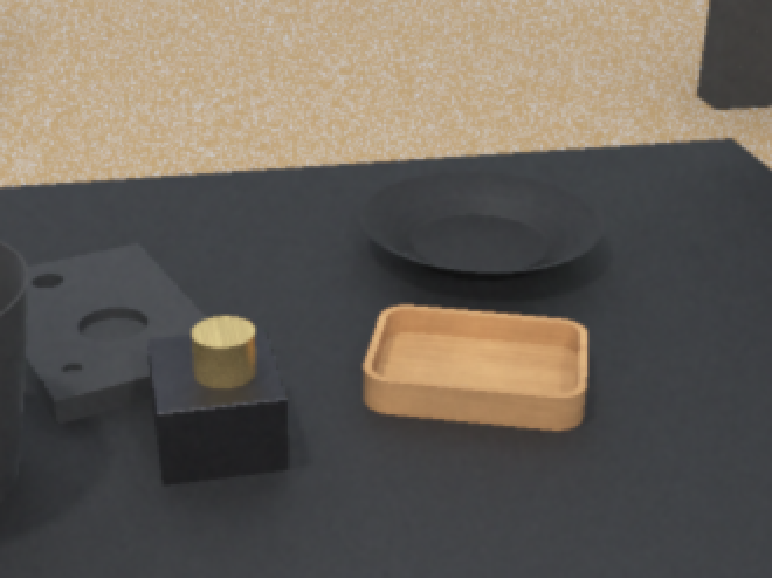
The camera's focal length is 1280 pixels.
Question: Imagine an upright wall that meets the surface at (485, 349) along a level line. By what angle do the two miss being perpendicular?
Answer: 2°.

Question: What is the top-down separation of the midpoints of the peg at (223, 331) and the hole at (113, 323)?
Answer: 12.0 centimetres.

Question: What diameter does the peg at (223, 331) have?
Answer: 3.0 centimetres.

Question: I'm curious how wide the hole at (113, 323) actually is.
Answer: 3.9 centimetres.

